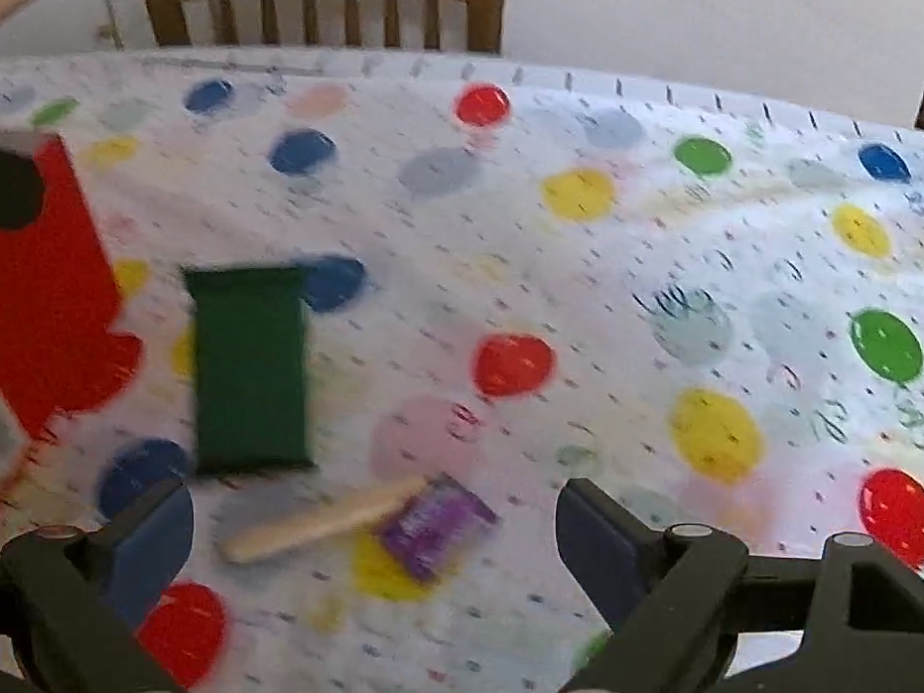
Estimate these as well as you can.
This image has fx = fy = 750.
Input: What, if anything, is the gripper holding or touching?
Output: The gripper does not appear to be holding or touching anything.
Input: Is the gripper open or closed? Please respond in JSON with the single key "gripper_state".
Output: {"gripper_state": "open"}
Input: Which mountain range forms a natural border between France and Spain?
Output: The Pyrenees form a natural border between France and Spain.
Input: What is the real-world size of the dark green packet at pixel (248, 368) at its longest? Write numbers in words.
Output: eight centimetres
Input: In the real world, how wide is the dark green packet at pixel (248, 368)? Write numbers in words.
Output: five centimetres
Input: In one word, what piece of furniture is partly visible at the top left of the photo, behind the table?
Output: Chair
